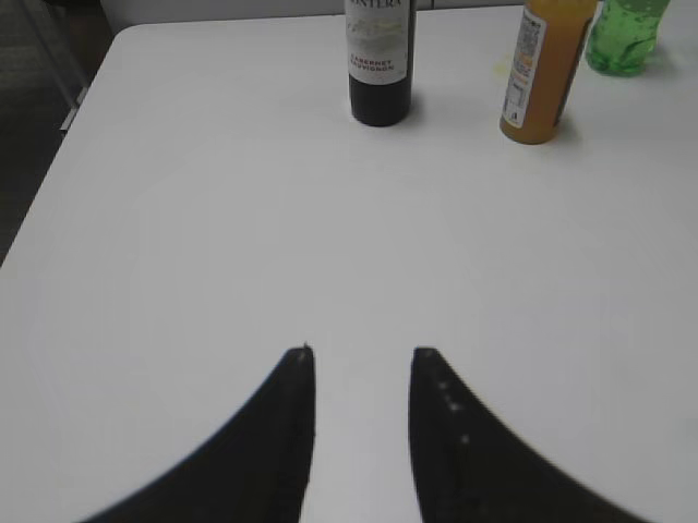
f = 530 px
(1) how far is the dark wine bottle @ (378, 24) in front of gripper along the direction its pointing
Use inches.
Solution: 14.5 in.
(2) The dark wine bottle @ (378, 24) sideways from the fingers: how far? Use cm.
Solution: Right: 1.7 cm.
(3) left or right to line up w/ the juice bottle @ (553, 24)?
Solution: Right.
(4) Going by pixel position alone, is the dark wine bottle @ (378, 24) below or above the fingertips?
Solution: Above.
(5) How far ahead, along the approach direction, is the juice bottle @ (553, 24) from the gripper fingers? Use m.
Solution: 0.340 m.
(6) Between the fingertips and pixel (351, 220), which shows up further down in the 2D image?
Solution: The fingertips.
